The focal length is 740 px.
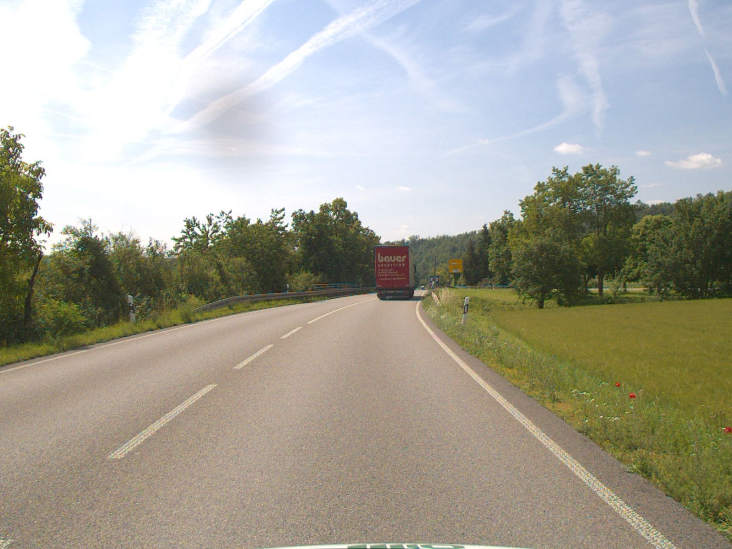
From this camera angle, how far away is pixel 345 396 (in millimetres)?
9285

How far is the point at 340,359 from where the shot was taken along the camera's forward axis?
43.8 feet

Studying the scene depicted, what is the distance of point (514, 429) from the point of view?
24.2 ft

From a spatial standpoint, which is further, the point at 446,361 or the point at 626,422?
the point at 446,361

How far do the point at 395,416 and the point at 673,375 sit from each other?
1303cm

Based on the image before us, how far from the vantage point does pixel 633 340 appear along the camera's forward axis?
2783cm

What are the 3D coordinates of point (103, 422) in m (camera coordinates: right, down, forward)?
(-2.73, 1.46, 7.68)

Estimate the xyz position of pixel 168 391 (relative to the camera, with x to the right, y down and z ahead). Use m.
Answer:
(-2.59, 1.46, 9.67)

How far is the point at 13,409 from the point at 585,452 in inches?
247

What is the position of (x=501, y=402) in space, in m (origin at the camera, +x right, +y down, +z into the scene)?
(1.63, 1.47, 8.90)

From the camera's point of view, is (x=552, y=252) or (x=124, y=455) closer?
(x=124, y=455)

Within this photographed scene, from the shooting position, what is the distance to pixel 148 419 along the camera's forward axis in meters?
7.72

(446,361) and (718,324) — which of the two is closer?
(446,361)

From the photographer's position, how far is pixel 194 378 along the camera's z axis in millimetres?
10743

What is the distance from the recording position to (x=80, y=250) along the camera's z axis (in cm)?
2741

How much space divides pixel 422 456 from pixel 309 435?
1.27 metres

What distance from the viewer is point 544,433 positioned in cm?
726

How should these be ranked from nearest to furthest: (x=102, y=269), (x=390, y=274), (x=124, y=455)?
(x=124, y=455) < (x=102, y=269) < (x=390, y=274)

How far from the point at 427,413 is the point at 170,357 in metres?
7.07

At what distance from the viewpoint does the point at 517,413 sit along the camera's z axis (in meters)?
8.25

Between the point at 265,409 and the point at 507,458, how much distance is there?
321 cm

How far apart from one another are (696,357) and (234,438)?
17.8 m

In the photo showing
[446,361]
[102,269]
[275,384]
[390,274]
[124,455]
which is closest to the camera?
[124,455]
